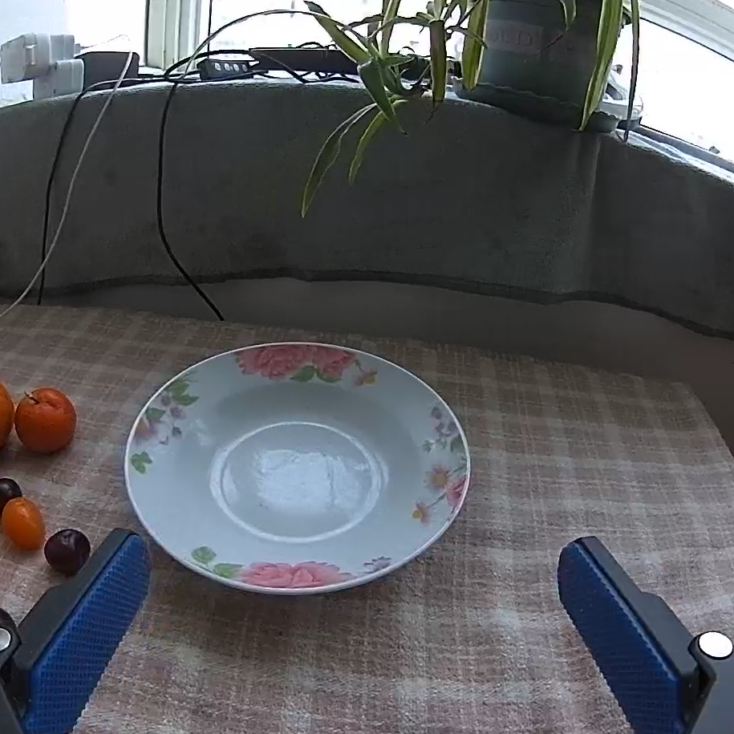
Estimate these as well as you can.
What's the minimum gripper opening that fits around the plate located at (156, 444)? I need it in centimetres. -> 17.5 centimetres
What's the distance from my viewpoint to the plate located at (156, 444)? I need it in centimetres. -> 24.8 centimetres
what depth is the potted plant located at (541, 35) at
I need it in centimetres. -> 27.6 centimetres
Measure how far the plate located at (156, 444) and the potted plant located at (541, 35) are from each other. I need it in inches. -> 15.1 inches
